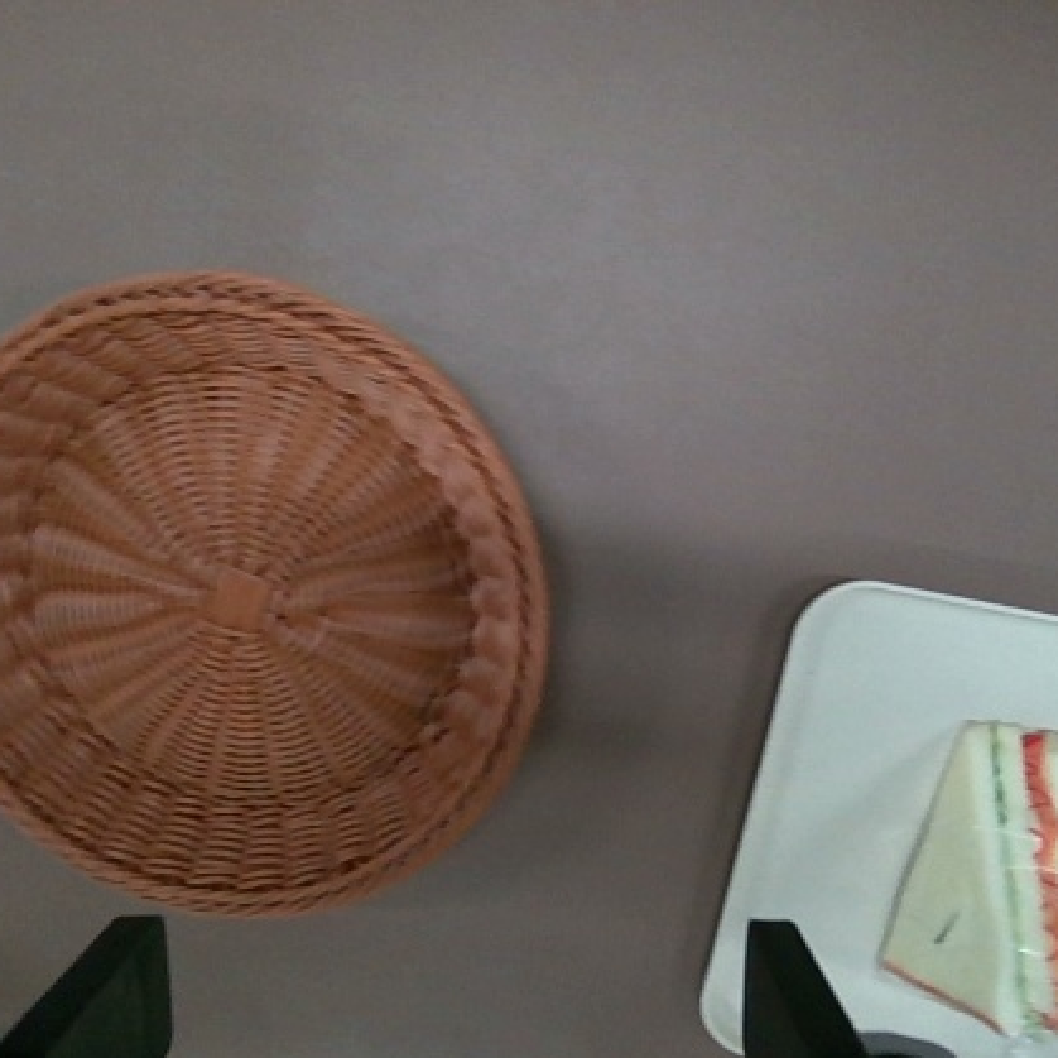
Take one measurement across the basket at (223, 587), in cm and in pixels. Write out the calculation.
Physical size: about 29.0 cm
Edges: (223, 273), (223, 912)
Apparent size = 912 - 273 = 639 px
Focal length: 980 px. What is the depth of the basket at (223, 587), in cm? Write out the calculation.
Depth = focal length * physical size / apparent size = 980 * 29.0 / 639 = 44.5 cm
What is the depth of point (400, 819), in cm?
46.8
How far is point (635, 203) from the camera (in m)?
0.438
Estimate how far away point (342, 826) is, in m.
0.481
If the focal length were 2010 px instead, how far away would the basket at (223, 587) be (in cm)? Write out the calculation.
Depth = focal length * physical size / apparent size = 2010 * 29.0 / 639 = 91.2 cm
